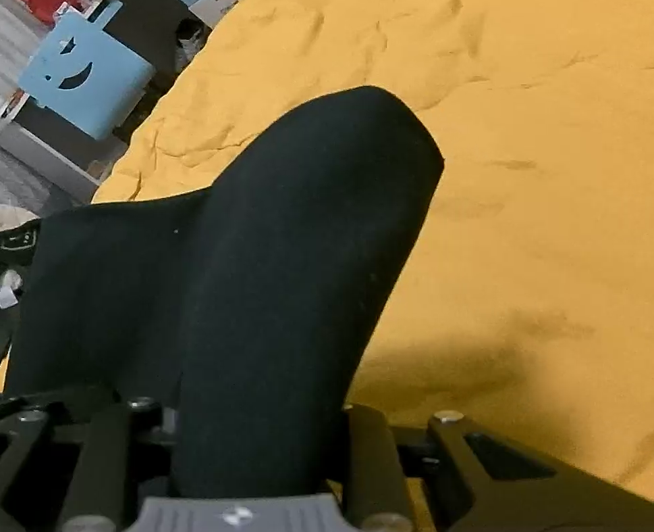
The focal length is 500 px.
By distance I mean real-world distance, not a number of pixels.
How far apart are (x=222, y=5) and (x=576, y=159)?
1.94 meters

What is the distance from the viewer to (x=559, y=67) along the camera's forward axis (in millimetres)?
390

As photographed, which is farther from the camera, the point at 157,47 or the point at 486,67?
the point at 157,47

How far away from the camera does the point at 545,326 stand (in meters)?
0.30

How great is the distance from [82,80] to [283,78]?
1399mm

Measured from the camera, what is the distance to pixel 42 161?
2.00 meters

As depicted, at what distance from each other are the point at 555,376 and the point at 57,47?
1928 millimetres

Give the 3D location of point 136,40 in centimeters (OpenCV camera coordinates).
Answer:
(-85.5, -106.2, 204.9)

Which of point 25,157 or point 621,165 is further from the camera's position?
point 25,157

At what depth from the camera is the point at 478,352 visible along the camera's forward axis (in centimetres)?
32.6

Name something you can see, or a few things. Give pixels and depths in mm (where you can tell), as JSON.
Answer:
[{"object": "bedspread", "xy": [582, 78], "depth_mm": 368}, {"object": "pants", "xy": [278, 267]}]

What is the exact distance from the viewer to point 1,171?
208.4cm

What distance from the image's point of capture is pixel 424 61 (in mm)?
508

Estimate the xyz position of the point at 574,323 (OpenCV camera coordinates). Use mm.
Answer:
(160, 36, 292)

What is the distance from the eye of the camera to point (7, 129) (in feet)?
6.11

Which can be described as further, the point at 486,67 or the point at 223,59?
the point at 223,59

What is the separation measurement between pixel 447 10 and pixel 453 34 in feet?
0.17

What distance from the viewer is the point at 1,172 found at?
208.4 cm
